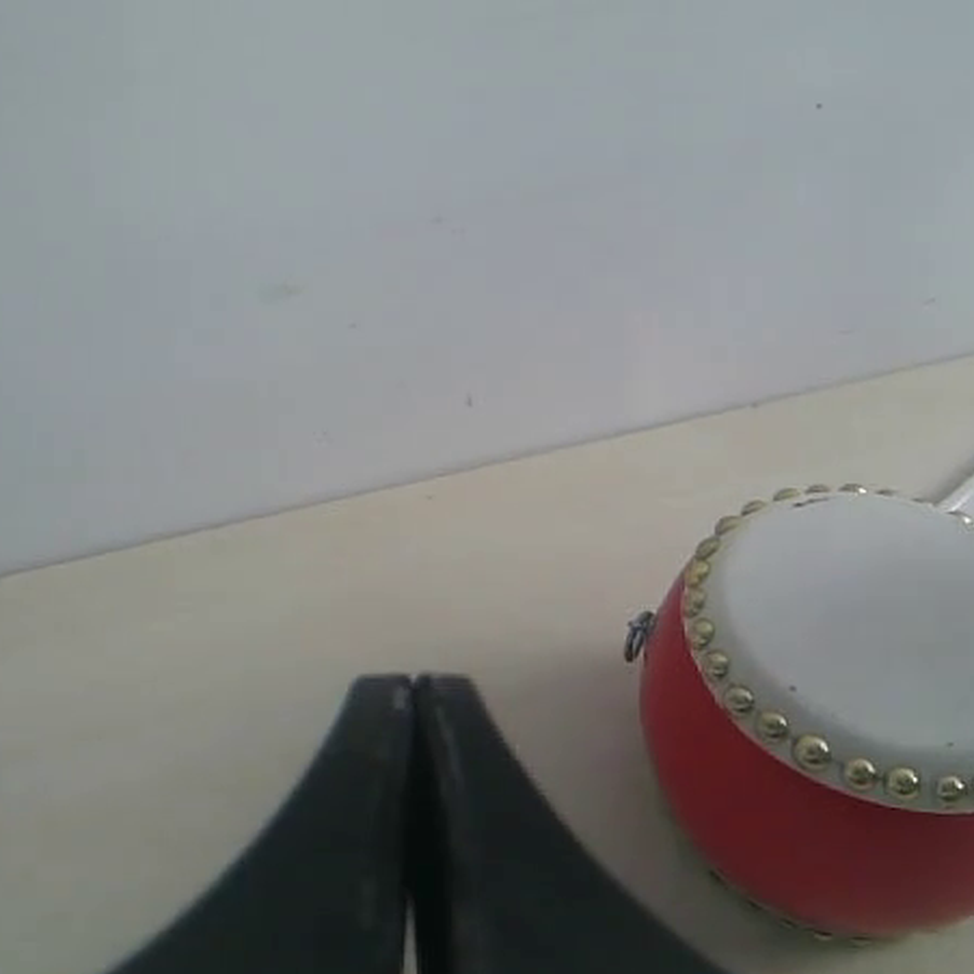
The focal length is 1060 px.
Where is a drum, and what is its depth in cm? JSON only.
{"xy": [875, 685], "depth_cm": 31.7}
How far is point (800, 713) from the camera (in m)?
0.31
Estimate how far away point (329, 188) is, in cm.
42.0
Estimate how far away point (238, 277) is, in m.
0.43
